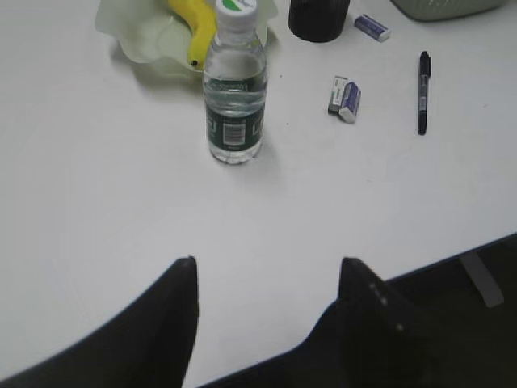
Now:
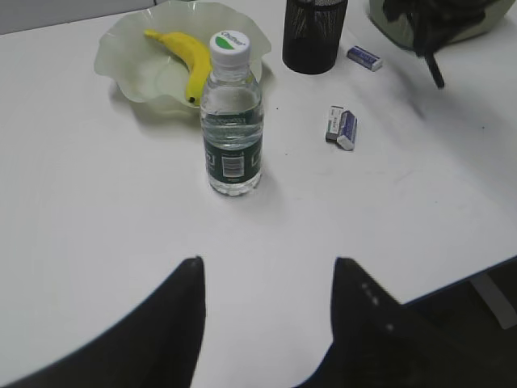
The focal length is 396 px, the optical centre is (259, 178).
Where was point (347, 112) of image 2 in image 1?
[351, 84]
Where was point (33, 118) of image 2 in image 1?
[32, 74]
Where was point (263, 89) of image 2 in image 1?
[268, 55]
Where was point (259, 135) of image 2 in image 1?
[262, 103]
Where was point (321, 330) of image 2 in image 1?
[313, 296]
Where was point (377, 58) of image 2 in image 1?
[385, 29]
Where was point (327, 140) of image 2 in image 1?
[329, 111]
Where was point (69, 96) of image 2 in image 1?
[68, 53]
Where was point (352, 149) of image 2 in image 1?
[354, 122]
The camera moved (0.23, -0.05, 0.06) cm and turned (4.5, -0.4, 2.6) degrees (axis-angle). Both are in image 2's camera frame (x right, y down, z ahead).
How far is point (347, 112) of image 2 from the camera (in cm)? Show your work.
In image 1: (351, 84)
Lens distortion: small
Corrected for the turn = (351, 84) rotated by (-4.5, 0.4, -2.6) degrees = (349, 112)
Disparity in x = 349 - 347 = 2 px, too small to triangulate
Depth by eye ≈ 48.1 cm
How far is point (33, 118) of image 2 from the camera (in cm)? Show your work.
In image 1: (32, 74)
Lens distortion: small
Corrected for the turn = (32, 74) rotated by (-4.5, 0.4, -2.6) degrees = (36, 117)
Disparity in x = 36 - 33 = 3 px, too small to triangulate
Depth by eye ≈ 48.9 cm
